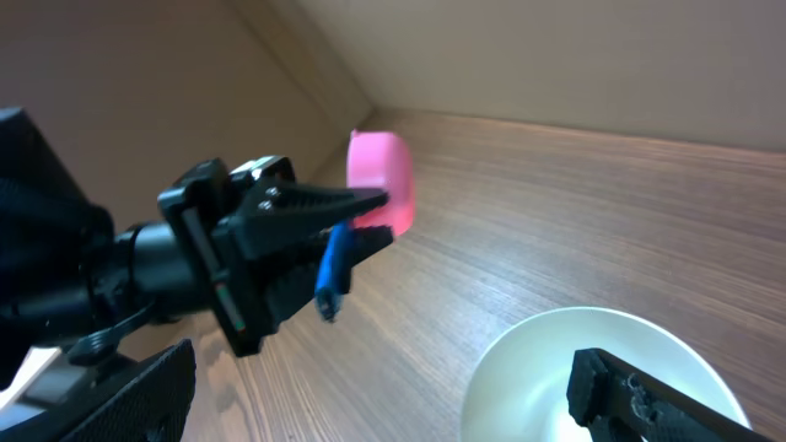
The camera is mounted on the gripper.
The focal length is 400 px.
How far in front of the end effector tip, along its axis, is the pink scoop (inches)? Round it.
6

